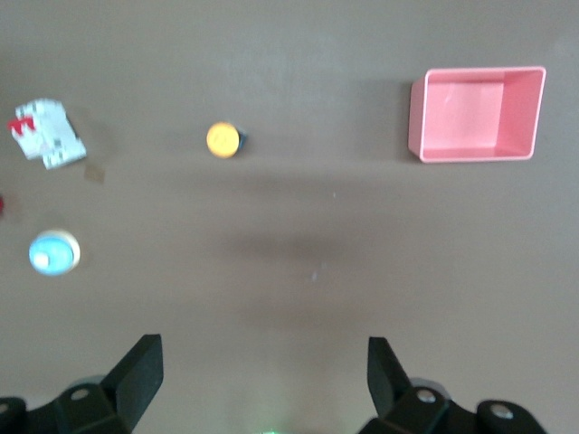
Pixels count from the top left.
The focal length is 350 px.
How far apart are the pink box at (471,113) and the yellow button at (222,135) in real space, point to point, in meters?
~0.348 meters
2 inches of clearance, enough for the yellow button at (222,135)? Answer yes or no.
yes
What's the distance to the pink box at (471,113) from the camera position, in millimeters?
~491 millimeters
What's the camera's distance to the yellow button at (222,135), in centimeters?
~41.9 centimeters
